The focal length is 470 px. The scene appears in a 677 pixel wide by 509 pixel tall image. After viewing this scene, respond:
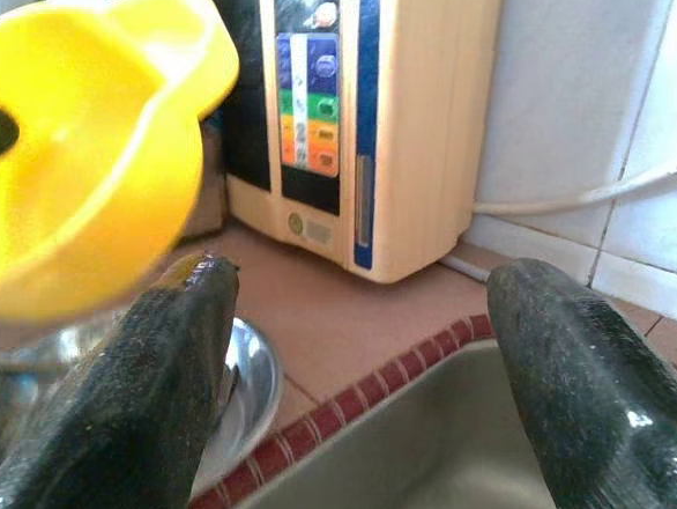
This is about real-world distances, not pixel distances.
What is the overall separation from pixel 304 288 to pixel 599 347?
333 mm

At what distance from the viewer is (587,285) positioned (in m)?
0.401

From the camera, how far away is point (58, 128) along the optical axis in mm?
209

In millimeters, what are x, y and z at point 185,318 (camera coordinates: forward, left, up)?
(70, 24, -10)

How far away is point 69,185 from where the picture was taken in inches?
8.35

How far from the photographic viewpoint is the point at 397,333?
13.32 inches

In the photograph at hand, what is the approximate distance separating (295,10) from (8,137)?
21.8 cm

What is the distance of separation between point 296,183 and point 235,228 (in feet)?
0.456

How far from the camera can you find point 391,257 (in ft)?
1.158

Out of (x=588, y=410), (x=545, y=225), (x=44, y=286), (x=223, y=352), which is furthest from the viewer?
(x=545, y=225)

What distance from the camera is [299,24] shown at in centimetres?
33.0

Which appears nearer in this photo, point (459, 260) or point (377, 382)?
point (377, 382)

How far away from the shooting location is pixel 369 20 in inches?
11.39

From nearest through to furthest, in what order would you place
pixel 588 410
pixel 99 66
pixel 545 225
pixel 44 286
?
pixel 588 410, pixel 44 286, pixel 99 66, pixel 545 225

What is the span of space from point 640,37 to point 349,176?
233mm

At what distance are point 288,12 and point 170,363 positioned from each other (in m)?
0.335

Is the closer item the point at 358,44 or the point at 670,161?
the point at 358,44

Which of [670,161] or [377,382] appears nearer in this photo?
[377,382]

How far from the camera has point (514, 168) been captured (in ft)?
1.378

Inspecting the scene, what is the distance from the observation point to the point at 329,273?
16.36 inches

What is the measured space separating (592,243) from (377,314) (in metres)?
0.196

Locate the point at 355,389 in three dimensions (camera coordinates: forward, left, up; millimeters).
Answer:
(290, -11, -85)

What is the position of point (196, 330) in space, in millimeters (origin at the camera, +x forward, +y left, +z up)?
(72, 22, -12)
